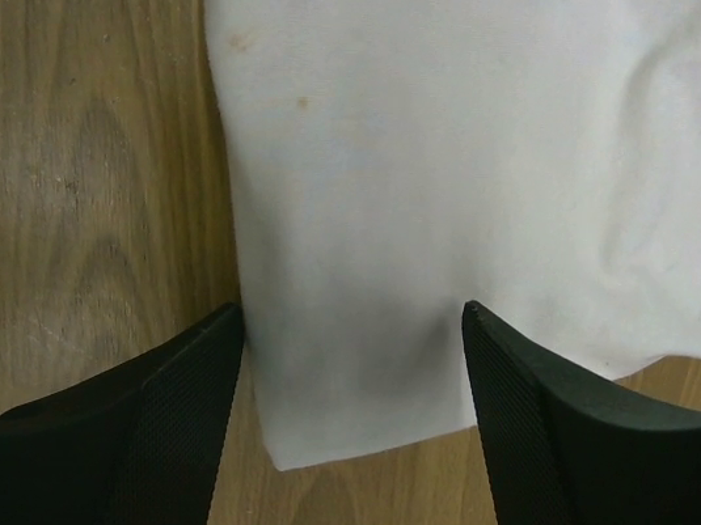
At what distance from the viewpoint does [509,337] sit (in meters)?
0.11

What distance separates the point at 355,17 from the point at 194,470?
0.377 ft

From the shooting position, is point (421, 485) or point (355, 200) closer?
point (355, 200)

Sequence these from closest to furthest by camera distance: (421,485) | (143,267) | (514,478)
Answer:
(514,478) < (143,267) < (421,485)

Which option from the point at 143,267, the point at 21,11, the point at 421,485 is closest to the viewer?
the point at 21,11

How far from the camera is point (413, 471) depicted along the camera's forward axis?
193 millimetres

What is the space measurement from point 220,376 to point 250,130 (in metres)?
0.06

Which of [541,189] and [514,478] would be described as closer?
[514,478]

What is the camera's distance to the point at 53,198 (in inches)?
5.32

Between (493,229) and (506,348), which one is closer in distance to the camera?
(506,348)

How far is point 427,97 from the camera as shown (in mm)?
143

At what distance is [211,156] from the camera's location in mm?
140

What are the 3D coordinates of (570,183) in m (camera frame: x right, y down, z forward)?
(0.069, -0.025, 0.158)

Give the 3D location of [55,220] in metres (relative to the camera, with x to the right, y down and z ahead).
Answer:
(-0.078, -0.011, 0.137)

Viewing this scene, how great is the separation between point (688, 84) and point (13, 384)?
0.713ft

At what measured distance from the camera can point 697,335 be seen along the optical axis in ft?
0.58

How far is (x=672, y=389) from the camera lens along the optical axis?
0.693 feet

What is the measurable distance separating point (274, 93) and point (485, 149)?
0.208 feet

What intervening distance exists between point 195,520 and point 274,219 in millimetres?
74

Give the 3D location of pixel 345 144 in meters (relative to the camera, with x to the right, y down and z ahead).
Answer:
(-0.001, -0.033, 0.142)

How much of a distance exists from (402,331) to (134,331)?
0.08m

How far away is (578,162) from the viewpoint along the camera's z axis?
158mm

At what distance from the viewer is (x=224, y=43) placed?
0.423ft
